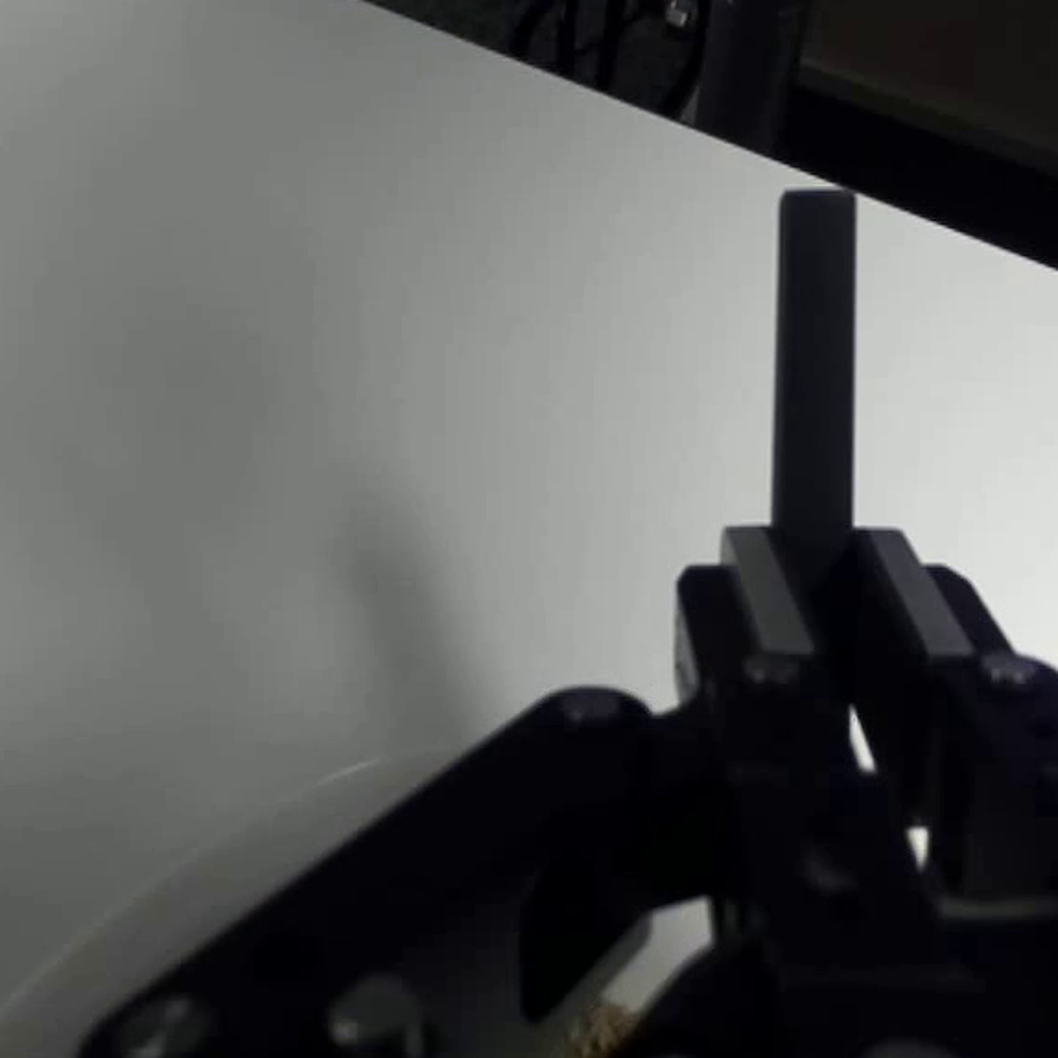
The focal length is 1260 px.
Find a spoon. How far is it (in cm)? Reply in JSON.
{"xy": [815, 369], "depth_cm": 16.6}
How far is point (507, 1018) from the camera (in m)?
0.11
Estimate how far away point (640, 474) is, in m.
0.30
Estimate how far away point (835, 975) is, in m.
0.08
